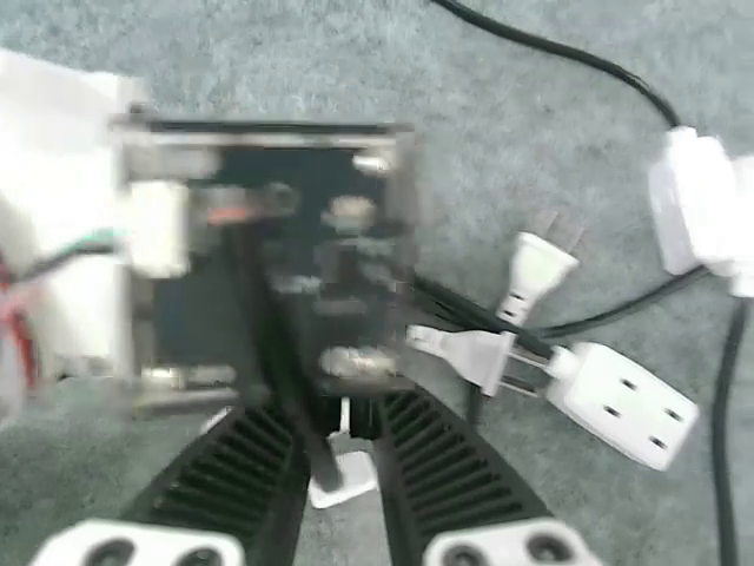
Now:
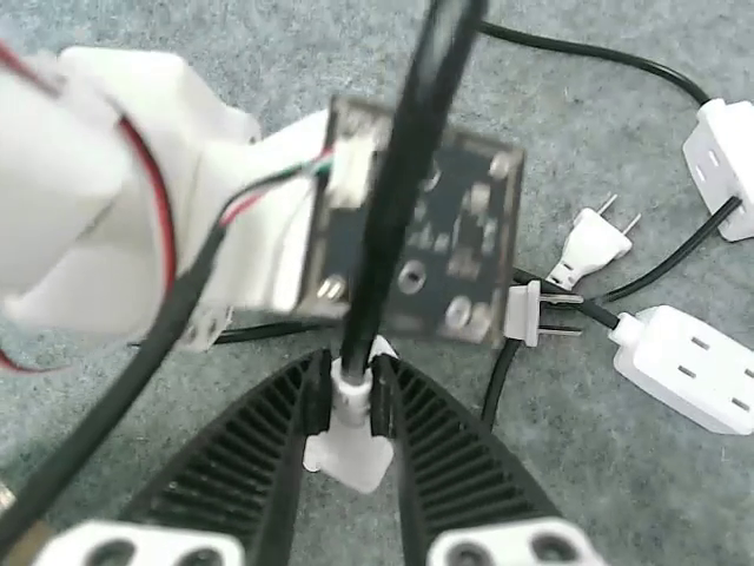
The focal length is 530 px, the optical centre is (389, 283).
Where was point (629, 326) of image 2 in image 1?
[564, 359]
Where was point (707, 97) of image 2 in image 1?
[679, 120]
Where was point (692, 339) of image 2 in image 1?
[622, 380]
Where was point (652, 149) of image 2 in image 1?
[616, 170]
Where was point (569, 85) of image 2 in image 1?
[543, 92]
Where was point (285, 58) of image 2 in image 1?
[239, 30]
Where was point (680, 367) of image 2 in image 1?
[607, 407]
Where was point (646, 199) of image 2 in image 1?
[604, 225]
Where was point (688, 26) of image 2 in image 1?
[674, 35]
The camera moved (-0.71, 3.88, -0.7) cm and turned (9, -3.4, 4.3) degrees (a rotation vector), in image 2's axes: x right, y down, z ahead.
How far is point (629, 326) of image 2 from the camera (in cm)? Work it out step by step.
Match in image 1: (564, 359)
Lens distortion: small
With the camera's turn undone = (564, 359) rotated by (-9, 3.4, -4.3) degrees = (615, 434)
Disparity in y = 434 - 326 = 108 px
Pixels from centre = 434 - 283 = 151 px
Depth = (focal length × move down - pixels from centre × move ahead) / disparity = (530 × 3.88 - 151 × (-0.7)) / 108 = (2056.4 - (-105.7)) / 108 = 2162.1 / 108 = 20.0 cm
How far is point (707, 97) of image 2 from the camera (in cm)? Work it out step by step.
Match in image 1: (679, 120)
Lens distortion: small
With the camera's turn undone = (679, 120) rotated by (-9, 3.4, -4.3) degrees = (699, 182)
Disparity in y = 182 - 97 = 85 px
Pixels from centre = 182 - 283 = -101 px
Depth = (focal length × move down - pixels from centre × move ahead) / disparity = (530 × 3.88 - (-101) × (-0.7)) / 85 = (2056.4 - 70.7) / 85 = 1985.7 / 85 = 23.4 cm
